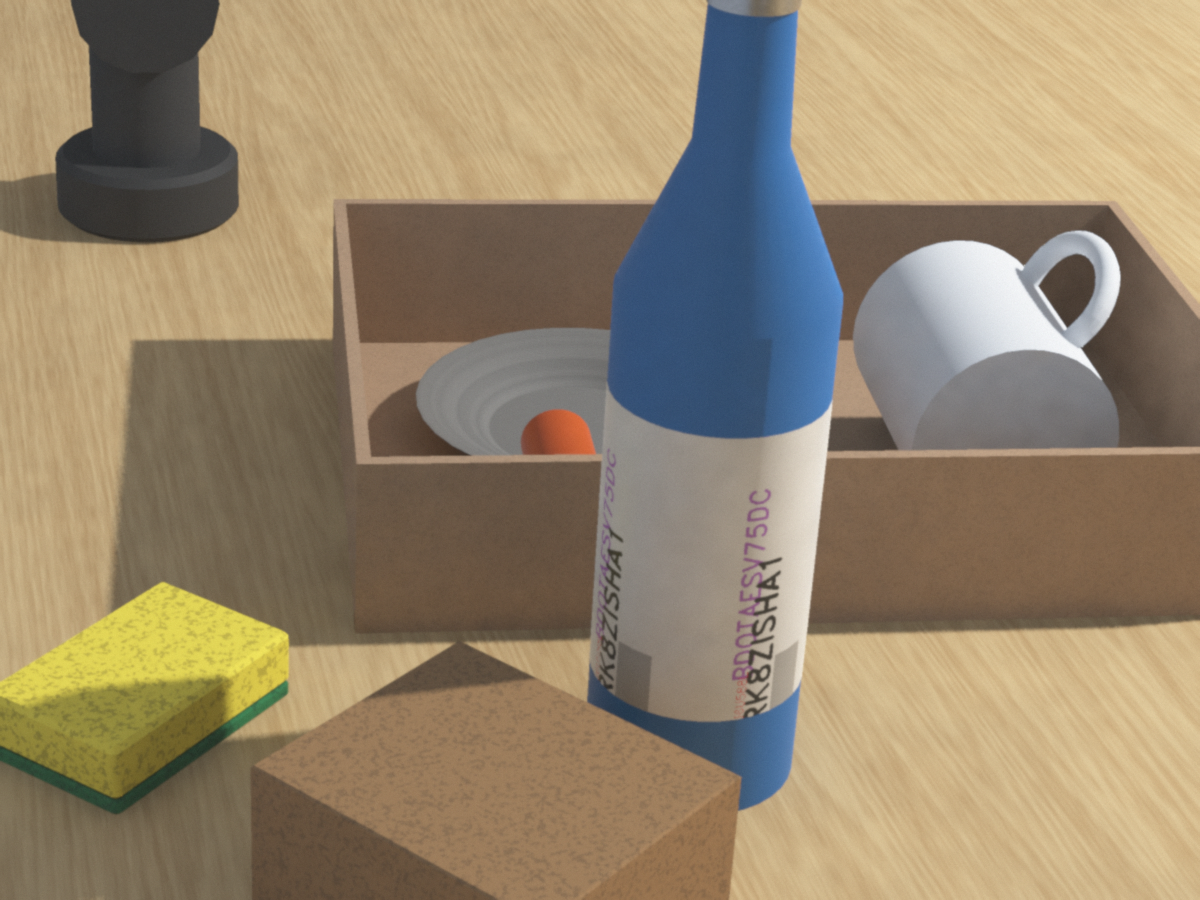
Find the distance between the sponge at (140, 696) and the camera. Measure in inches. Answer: 34.1 inches
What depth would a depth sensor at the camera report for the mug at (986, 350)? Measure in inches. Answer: 39.9 inches
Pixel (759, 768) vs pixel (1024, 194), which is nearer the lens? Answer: pixel (759, 768)
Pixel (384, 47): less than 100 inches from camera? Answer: yes
